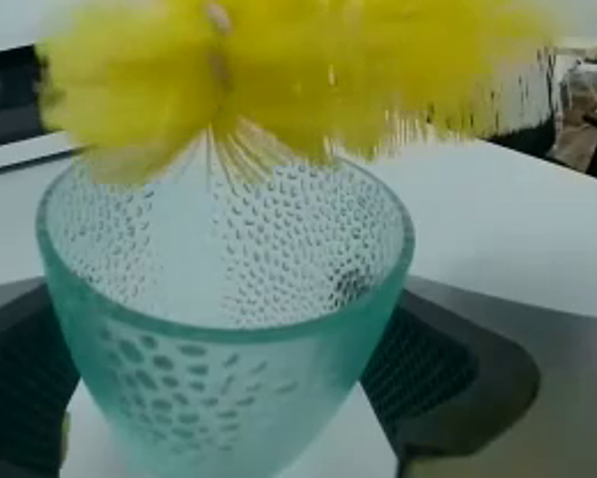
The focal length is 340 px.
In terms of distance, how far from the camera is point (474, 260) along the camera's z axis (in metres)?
0.307

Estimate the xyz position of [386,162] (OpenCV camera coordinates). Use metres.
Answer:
(0.121, -0.098, 0.469)

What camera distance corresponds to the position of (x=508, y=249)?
0.312 meters

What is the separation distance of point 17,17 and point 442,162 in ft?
3.348

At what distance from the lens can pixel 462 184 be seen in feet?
1.334

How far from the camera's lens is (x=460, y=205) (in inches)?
14.71

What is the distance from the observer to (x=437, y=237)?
335 millimetres

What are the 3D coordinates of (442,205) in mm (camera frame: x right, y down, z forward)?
(153, -29, 376)

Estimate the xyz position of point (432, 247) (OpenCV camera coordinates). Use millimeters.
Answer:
(121, 11, 327)

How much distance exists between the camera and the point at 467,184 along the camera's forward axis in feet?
1.325

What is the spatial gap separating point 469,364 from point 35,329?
0.081m

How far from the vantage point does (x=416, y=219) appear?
0.362 meters

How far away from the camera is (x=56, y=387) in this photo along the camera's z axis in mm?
73

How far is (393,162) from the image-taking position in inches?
18.29

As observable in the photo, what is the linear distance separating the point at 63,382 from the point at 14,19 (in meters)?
1.009
